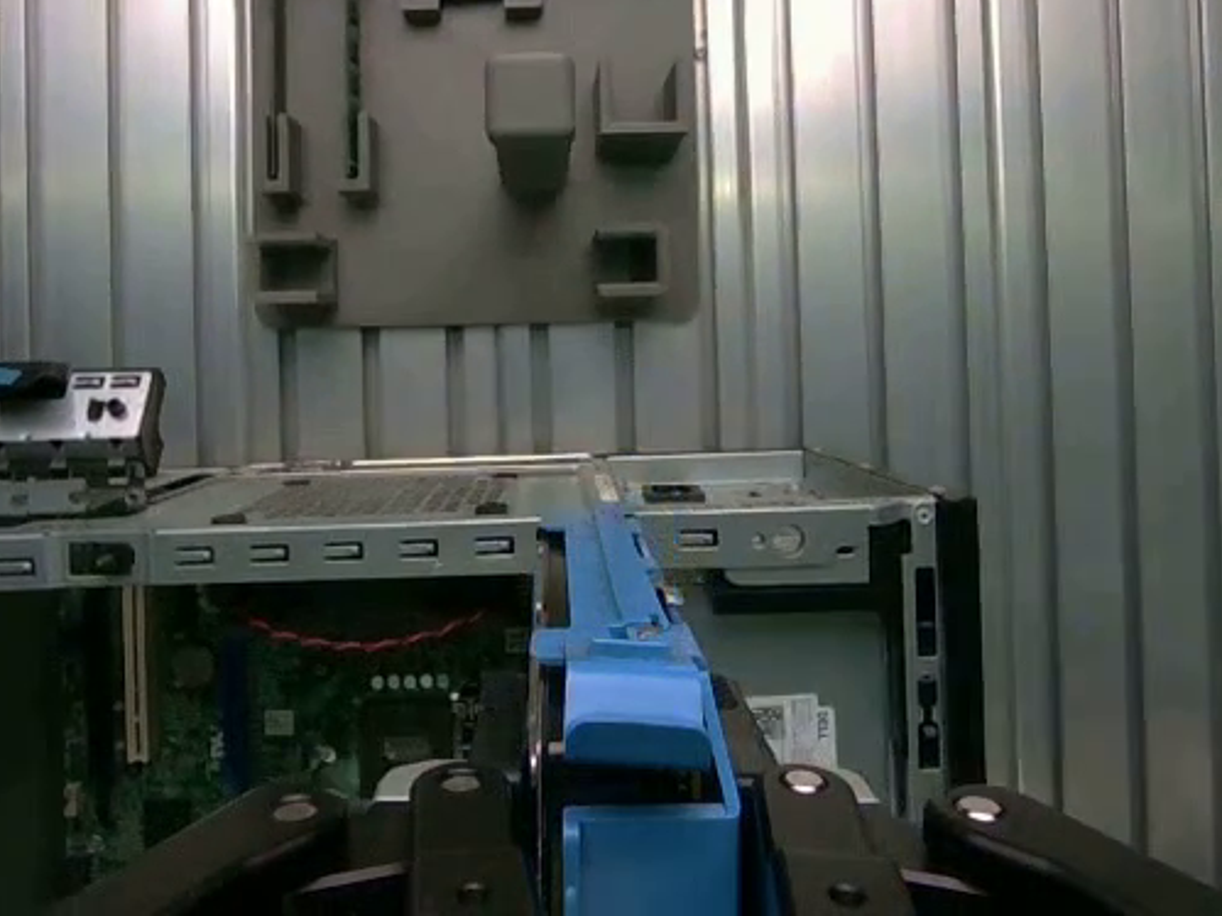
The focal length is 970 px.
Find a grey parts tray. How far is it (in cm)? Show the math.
Pixel: (471, 15)
Opposite edges: (256, 94), (692, 83)
Apparent size = sqrt((692 - 256)^2 + (94 - 83)^2) = 436 px
Real size: about 19.8 cm
Depth = focal length * real size / apparent size = 970 * 19.8 / 436 = 44.1 cm
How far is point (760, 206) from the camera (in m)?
0.46
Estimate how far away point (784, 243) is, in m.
0.46
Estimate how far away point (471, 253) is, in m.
0.45
